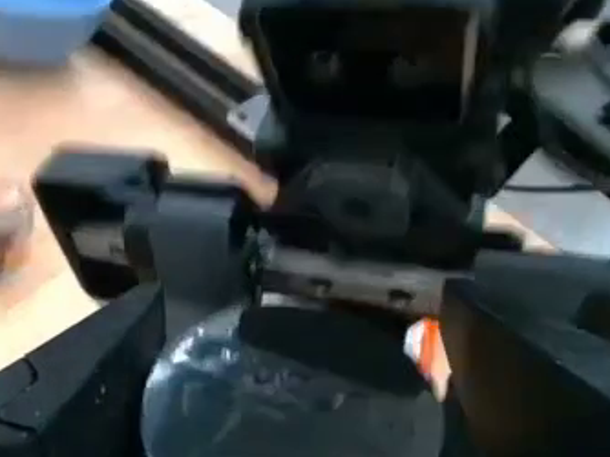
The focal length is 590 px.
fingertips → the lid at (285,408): 27 mm
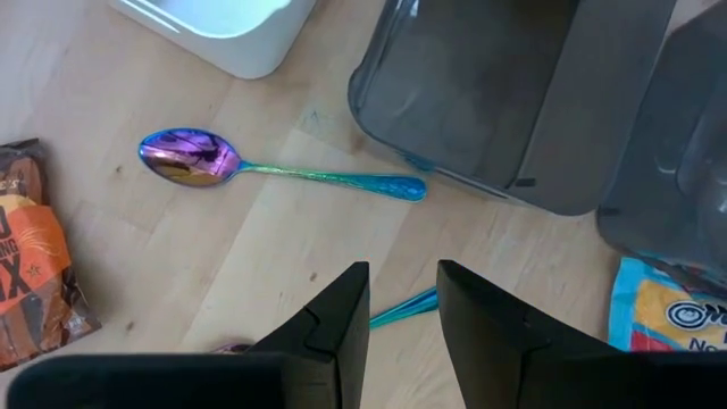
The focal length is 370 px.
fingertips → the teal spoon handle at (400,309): 149 mm
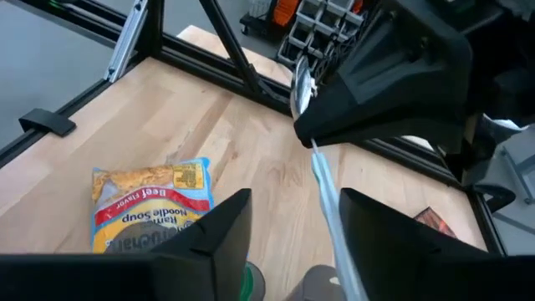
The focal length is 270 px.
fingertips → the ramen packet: 234 mm
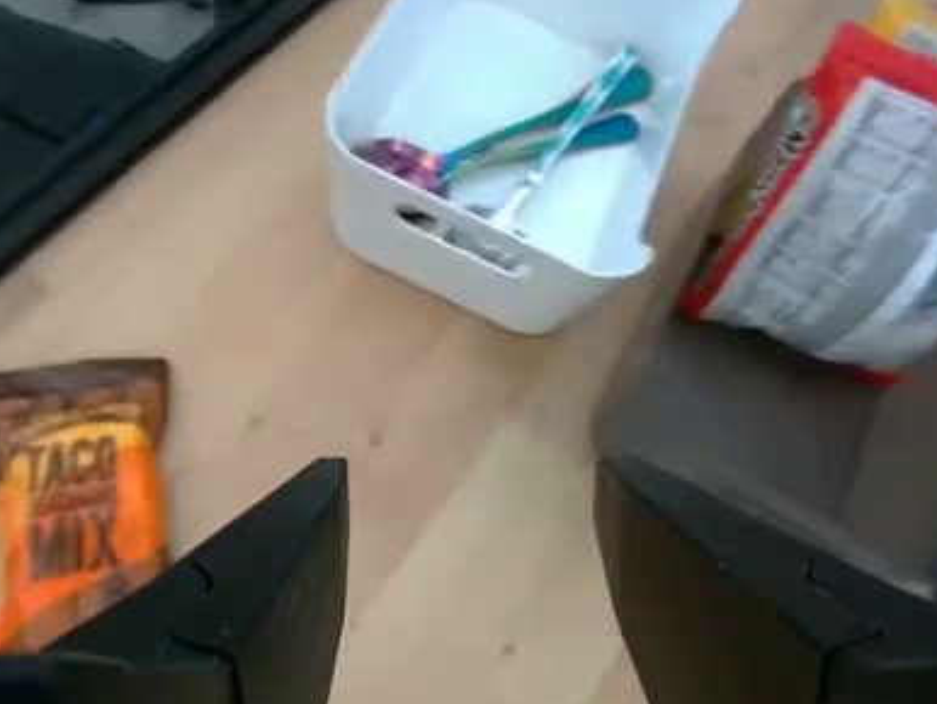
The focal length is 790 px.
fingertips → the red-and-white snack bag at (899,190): 271 mm
